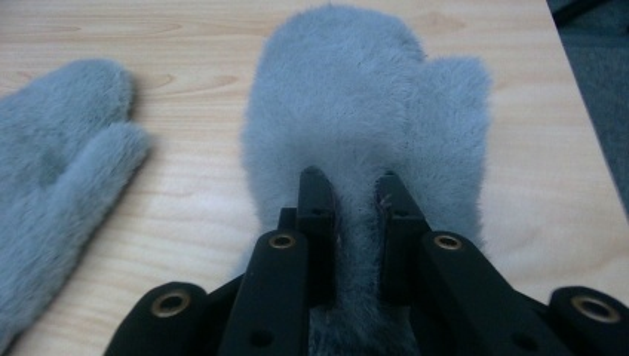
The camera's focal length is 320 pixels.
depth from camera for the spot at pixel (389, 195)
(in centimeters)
8.5cm
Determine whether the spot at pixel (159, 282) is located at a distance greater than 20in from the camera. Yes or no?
No
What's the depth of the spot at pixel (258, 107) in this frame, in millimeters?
127mm
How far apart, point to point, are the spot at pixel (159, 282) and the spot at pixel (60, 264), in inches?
1.9in
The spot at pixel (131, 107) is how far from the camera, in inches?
9.1in
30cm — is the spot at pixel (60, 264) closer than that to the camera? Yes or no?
Yes
